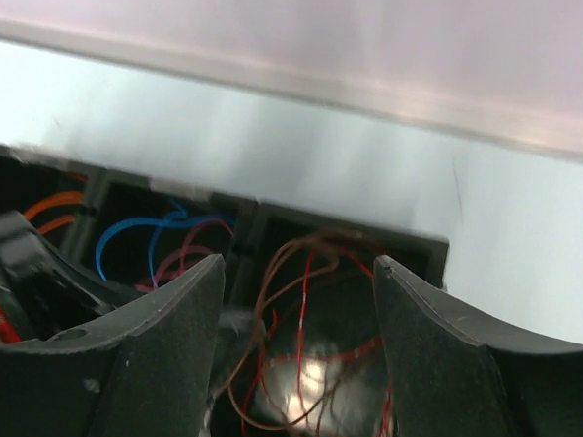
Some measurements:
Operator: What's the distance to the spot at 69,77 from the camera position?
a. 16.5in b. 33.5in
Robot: a
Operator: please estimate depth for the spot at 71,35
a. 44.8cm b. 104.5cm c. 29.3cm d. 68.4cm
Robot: a
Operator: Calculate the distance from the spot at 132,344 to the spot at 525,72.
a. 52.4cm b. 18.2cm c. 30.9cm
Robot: c
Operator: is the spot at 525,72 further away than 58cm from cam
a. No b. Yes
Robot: a
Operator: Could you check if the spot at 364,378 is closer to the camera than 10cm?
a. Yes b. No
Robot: b
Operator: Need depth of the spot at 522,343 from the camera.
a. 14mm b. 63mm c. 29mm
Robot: b
